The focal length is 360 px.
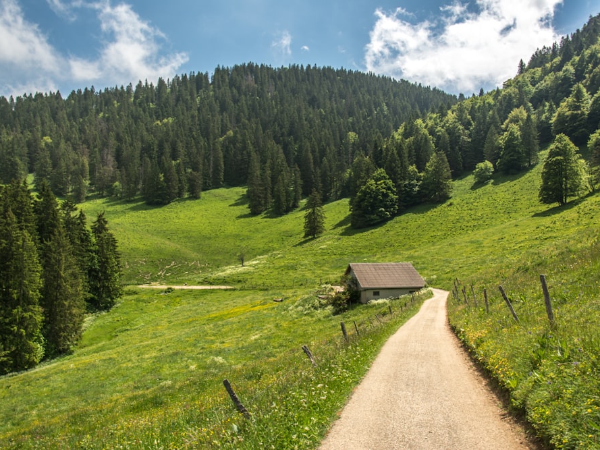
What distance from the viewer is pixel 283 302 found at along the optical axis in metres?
49.5

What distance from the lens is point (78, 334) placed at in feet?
141

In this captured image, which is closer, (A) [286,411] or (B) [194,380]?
(A) [286,411]

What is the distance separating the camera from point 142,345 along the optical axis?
120 feet

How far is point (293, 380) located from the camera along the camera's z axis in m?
12.7

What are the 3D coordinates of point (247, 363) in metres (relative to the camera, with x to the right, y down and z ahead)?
(-3.73, 9.84, 25.32)

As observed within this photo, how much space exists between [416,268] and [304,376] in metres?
50.4

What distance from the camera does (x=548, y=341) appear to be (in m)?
9.65

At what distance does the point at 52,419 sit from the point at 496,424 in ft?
70.5

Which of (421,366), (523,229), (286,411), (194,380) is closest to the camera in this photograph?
(286,411)

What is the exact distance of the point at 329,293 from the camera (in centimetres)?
4563

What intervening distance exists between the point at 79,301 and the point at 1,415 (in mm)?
25048

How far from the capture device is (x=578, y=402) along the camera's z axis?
6.60 meters

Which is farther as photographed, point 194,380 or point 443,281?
point 443,281

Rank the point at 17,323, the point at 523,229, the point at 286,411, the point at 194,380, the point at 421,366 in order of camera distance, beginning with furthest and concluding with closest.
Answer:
the point at 523,229
the point at 17,323
the point at 194,380
the point at 421,366
the point at 286,411

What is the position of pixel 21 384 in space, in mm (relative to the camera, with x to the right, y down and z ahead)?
(-21780, 12467, 27987)

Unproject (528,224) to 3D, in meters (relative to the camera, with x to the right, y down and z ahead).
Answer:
(42.77, -0.09, 66.27)

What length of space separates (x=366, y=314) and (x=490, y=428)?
30644mm

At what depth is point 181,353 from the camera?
101 feet

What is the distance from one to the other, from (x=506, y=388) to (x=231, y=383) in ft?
43.2

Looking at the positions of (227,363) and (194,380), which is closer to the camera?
(194,380)

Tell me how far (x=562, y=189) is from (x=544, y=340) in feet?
264

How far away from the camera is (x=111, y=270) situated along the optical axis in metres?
58.7
